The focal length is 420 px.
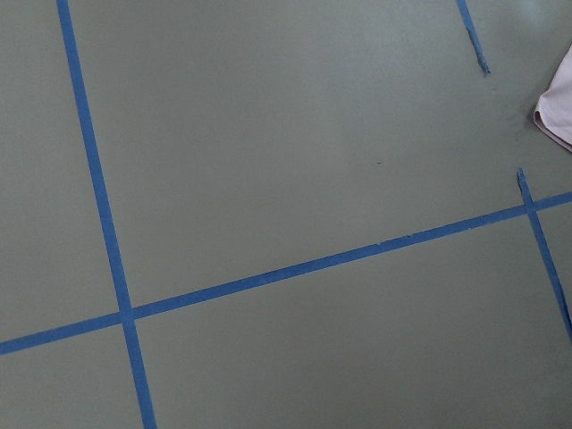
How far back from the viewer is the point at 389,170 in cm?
41.2

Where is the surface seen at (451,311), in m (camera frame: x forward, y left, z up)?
(0.399, -0.159, -0.091)

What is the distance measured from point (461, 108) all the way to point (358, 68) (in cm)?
11.6

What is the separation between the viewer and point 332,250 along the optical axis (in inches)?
15.44

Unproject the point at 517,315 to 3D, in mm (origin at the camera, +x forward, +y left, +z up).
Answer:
(408, -228, -97)

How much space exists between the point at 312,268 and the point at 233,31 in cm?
24.4

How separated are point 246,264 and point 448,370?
0.214 meters

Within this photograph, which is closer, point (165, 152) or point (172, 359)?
point (172, 359)

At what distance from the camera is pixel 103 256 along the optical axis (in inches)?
14.30

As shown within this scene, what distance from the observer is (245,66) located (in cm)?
40.7

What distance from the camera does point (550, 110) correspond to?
445 mm

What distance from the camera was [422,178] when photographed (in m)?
0.415

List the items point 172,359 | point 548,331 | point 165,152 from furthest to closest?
1. point 548,331
2. point 165,152
3. point 172,359

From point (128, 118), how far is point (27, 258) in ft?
0.493

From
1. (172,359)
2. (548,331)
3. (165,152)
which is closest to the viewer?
(172,359)

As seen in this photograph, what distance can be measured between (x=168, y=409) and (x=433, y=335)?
24.9cm

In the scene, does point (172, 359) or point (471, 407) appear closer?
point (172, 359)

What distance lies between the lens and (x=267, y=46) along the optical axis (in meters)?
0.413

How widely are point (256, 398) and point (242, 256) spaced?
0.124m

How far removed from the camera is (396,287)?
1.297 feet

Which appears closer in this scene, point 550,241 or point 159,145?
point 159,145

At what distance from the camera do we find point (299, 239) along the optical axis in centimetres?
39.0

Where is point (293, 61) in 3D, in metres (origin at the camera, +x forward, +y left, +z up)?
(0.414, -0.007, 0.155)
